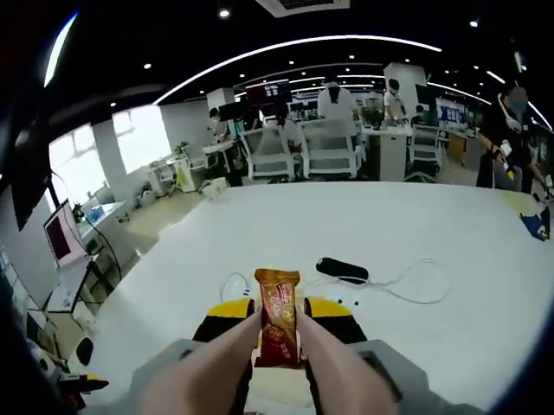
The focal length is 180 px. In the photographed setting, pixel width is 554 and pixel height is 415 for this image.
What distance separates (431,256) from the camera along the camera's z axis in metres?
0.33

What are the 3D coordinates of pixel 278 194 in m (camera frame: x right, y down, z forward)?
(-0.007, -0.085, 0.788)

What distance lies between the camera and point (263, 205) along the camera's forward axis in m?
0.72

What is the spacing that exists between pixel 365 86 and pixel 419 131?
13.356ft

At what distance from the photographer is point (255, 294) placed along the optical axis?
1.189 feet

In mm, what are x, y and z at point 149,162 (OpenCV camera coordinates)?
(-3608, -1429, 3963)

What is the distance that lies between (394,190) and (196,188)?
3640 mm

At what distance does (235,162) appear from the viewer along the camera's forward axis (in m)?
3.90

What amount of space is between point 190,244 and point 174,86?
15.748 ft

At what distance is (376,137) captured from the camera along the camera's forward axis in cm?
214.8

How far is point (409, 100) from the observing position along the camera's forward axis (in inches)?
119.71

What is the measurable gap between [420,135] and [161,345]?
2987 millimetres

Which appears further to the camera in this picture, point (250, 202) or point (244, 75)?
point (244, 75)

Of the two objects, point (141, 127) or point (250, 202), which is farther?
point (141, 127)

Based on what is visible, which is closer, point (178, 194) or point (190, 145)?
point (190, 145)

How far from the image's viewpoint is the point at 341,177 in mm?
1614

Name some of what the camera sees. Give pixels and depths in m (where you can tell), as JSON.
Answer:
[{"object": "white table", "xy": [450, 241]}, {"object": "white cable", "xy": [410, 299]}, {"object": "orange-red snack packet", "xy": [278, 326], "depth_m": 0.104}]

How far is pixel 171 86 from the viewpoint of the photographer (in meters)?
3.17
